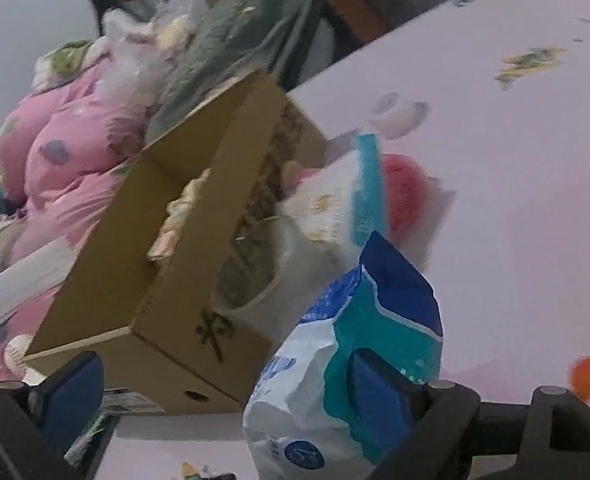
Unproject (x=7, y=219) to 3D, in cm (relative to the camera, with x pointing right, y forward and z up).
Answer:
(-45.5, 72.3, 3.4)

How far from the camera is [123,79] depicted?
97.6cm

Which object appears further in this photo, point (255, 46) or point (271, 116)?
point (255, 46)

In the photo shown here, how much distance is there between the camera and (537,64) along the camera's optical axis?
37.1 cm

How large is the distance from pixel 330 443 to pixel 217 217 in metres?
0.28

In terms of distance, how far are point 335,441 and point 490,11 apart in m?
0.49

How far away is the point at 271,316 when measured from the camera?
31.8cm

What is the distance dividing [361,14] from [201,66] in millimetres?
995

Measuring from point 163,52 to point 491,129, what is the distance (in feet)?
2.99

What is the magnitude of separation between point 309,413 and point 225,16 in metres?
1.04

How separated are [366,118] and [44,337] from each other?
0.39 m

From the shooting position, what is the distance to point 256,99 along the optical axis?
46.1 cm

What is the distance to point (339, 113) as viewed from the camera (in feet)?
1.86

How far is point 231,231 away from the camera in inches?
15.19

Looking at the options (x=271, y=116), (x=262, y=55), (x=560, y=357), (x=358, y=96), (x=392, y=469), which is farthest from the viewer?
(x=262, y=55)

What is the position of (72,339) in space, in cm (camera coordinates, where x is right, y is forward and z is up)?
(-21.9, 46.7, -9.9)

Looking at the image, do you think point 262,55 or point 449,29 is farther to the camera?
point 262,55

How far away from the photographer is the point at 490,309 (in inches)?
11.07

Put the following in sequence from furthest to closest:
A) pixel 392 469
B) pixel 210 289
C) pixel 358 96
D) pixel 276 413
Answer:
pixel 358 96 → pixel 210 289 → pixel 276 413 → pixel 392 469

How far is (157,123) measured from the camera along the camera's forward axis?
75.9 cm

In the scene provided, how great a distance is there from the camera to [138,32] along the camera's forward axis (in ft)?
3.79

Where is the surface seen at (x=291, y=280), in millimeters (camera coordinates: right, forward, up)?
(-2, 316, -25)

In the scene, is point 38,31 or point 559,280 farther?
point 38,31
